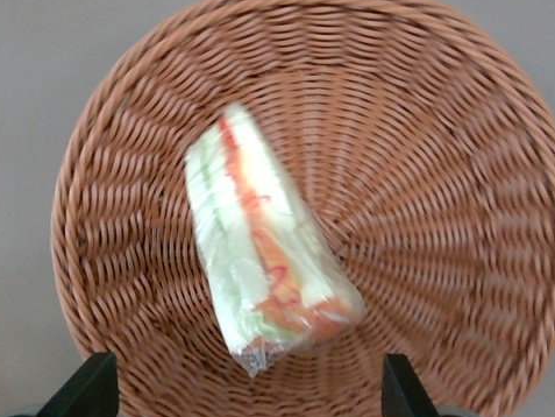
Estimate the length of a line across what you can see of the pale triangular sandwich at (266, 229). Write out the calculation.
True size ≈ 5.6 cm
Endpoints: (203, 267), (306, 206)
Size in pixels = √((306 - 203)² + (267 - 206)²) = 120 px
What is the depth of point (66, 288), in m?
0.259
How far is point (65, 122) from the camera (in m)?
0.301
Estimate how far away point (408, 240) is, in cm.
29.1
